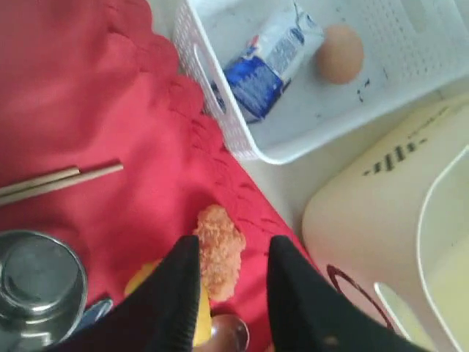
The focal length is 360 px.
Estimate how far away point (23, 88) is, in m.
0.262
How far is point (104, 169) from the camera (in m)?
0.275
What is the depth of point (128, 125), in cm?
28.3
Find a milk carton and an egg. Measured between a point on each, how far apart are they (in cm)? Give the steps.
Milk carton: at (268, 59), depth ≈ 27.4 cm
Egg: at (340, 53), depth ≈ 32.9 cm
Difference across the image ≈ 7.3 cm
Depth difference = 32.9 - 27.4 = 5.5 cm
Distance = √(difference across the image² + depth difference²) = √(7.3² + 5.5²) = 9.1 cm
